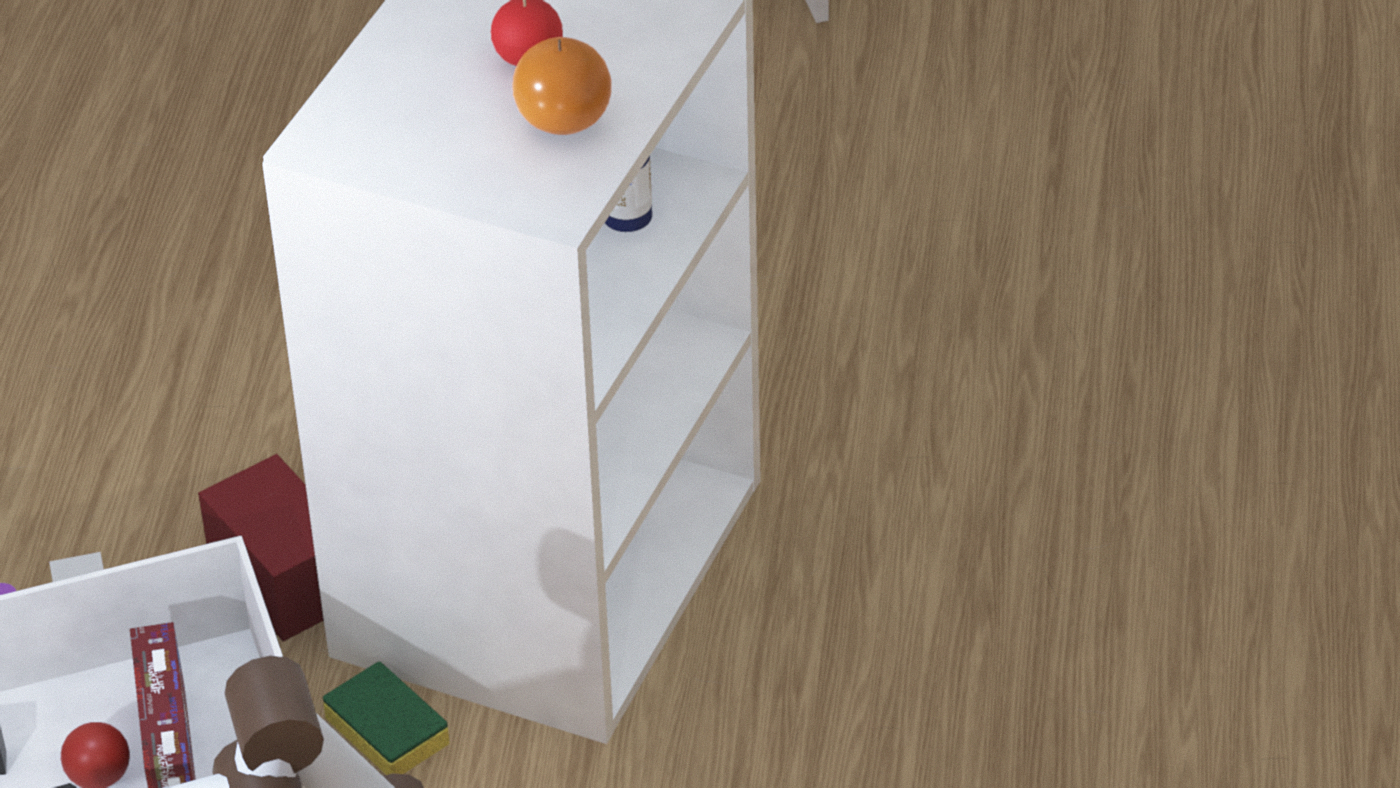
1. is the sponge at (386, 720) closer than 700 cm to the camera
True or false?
True
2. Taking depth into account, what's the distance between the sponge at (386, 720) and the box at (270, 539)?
21 cm
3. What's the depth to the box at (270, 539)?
351 cm
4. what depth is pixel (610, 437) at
342 cm
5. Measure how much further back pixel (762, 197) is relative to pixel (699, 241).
66 cm
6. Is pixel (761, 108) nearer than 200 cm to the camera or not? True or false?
False
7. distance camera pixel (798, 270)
389 cm
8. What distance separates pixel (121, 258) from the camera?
393 cm
